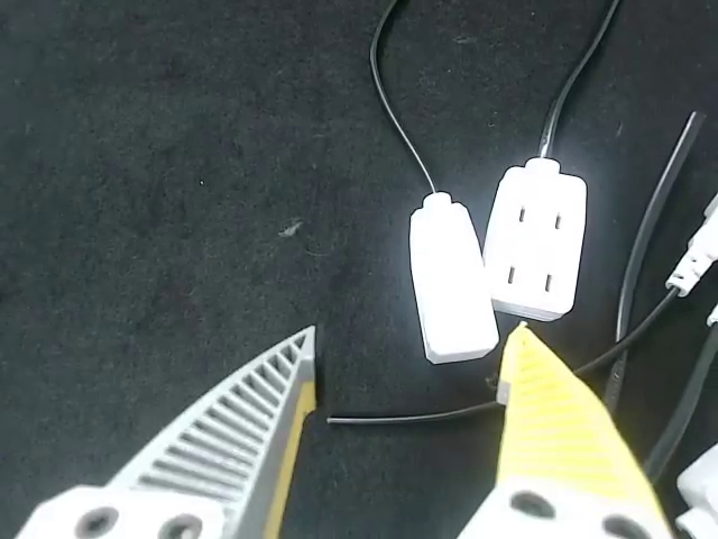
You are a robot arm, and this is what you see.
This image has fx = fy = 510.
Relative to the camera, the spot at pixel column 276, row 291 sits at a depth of 18.3 cm.
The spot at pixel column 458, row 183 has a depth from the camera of 18.9 cm.
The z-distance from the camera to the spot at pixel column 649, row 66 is 19.6 cm.
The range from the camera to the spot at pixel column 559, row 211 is 16.5 cm.
